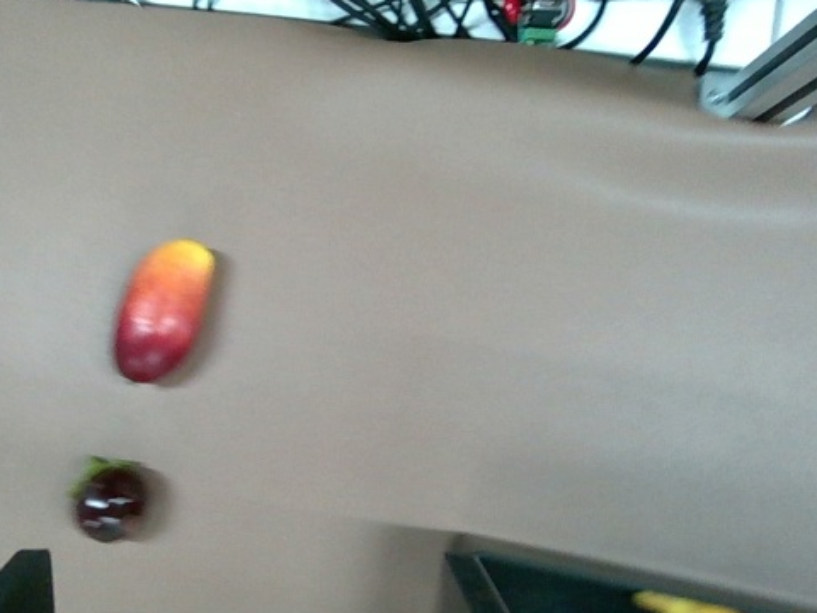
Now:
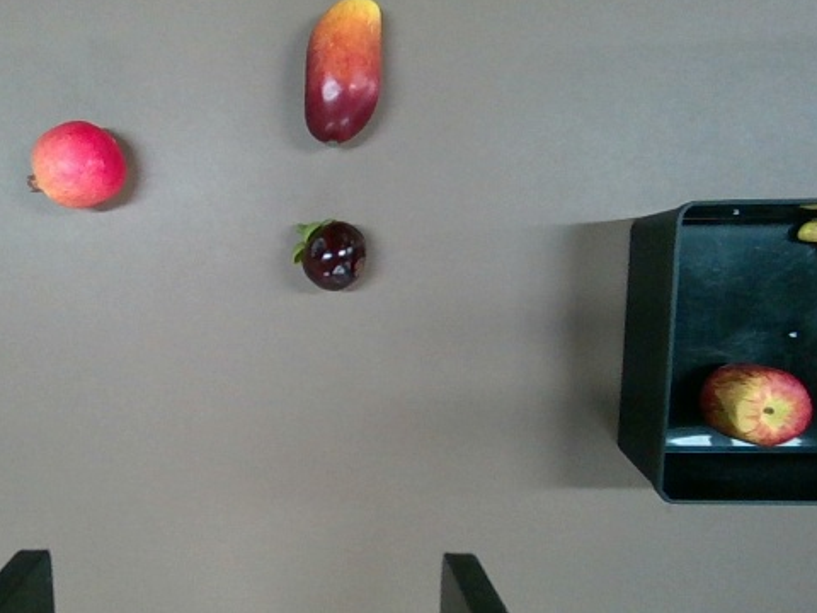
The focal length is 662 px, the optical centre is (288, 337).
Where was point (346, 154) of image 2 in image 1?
[159, 392]
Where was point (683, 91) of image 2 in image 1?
[526, 406]
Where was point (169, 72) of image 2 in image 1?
[4, 269]
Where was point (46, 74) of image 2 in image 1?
out of view
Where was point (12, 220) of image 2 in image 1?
out of view
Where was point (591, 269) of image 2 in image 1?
[400, 581]
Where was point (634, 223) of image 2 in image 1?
[454, 540]
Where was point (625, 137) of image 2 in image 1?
[458, 441]
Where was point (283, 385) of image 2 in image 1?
out of view
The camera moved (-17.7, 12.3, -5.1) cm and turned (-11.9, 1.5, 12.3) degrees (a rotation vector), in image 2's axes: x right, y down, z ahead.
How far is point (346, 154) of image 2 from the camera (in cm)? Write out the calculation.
Same point in image 1: (159, 392)
Lens distortion: small
With the camera's turn undone = (159, 392) rotated by (11.9, -1.5, -12.3) degrees = (141, 283)
Disparity in x = 141 − 346 = -205 px
Pixels from centre = 141 − 288 = -147 px
Depth = (focal length × move right − pixels from centre × move ahead) ÷ disparity = (662 × (-17.7) − (-147) × (-5.1)) ÷ (-205) = (-11717.4 − 749.7) ÷ (-205) = -12467.1 ÷ (-205) = 60.8 cm
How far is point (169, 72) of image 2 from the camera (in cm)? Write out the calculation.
Same point in image 1: (4, 269)
Lens distortion: small
With the camera's turn undone = (4, 269) rotated by (11.9, -1.5, -12.3) degrees = (-50, 193)
Disparity in x = -50 − 169 = -219 px
Pixels from centre = -50 − 288 = -338 px
Depth = (focal length × move right − pixels from centre × move ahead) ÷ disparity = (662 × (-17.7) − (-338) × (-5.1)) ÷ (-219) = (-11717.4 − 1723.8) ÷ (-219) = -13441.2 ÷ (-219) = 61.4 cm
